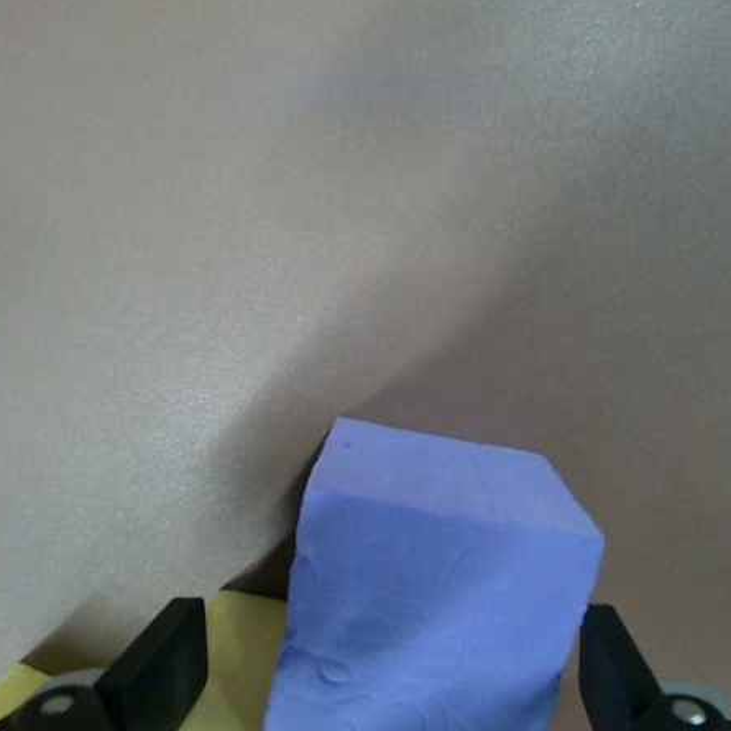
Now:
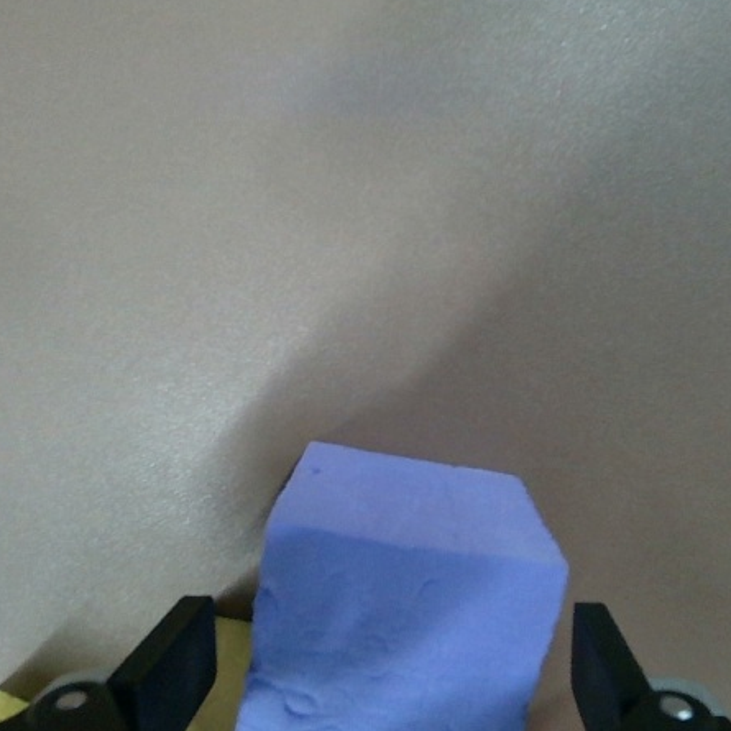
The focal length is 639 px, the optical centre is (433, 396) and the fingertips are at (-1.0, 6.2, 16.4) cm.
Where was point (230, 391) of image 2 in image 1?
[258, 366]
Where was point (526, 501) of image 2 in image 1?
[555, 477]
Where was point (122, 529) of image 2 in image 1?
[147, 504]
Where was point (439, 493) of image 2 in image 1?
[469, 468]
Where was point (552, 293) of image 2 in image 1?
[581, 271]
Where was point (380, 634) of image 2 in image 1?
[416, 603]
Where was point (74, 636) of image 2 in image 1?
[98, 610]
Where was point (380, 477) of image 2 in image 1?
[410, 451]
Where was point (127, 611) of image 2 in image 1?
[150, 587]
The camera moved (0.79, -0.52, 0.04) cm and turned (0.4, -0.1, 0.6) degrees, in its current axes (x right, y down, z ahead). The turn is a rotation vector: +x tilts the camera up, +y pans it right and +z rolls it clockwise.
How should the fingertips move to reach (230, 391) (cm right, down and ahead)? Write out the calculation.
In image 1: (258, 366)
Lens distortion: small
Without the rotation = (258, 366) rotated by (-0.4, 0.1, -0.6) degrees = (259, 372)
Parallax in x = 259 - 230 = 29 px
Pixels from centre = 259 - 433 = -174 px
Depth = (focal length × move right - pixels from centre × move ahead) / parallax = (639 × 0.79 - (-174) × 0.04) / 29 = (504.81 - (-6.96)) / 29 = 511.77 / 29 = 17.6 cm
Right of the camera = (x - centre x) × depth / focal length = (230 - 433) × 17.6 / 639 = -5.6 cm
Down from the camera = (y - centre y) × depth / focal length = (391 - 396) × 17.6 / 639 = -0.1 cm
Offset = (right, down, depth) - fingertips = (-5.6, -0.1, 17.6) - (-1.0, 6.2, 16.4) = (-4.6, -6.3, 1.2) cm
Between the fingers? no
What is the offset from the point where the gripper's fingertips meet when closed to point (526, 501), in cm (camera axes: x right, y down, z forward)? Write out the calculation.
In image 1: (555, 477)
Lens distortion: small
Without the rotation = (555, 477) rotated by (-0.4, 0.1, -0.6) degrees = (557, 480)
Parallax in x = 557 - 526 = 31 px
Pixels from centre = 557 - 433 = 124 px
Depth = (focal length × move right - pixels from centre × move ahead) / parallax = (639 × 0.79 - 124 × 0.04) / 31 = (504.81 - 4.96) / 31 = 499.85 / 31 = 16.1 cm
Right of the camera = (x - centre x) × depth / focal length = (526 - 433) × 16.1 / 639 = 2.3 cm
Down from the camera = (y - centre y) × depth / focal length = (501 - 396) × 16.1 / 639 = 2.6 cm
Offset = (right, down, depth) - fingertips = (2.3, 2.6, 16.1) - (-1.0, 6.2, 16.4) = (3.3, -3.6, -0.3) cm
Between the fingers? no
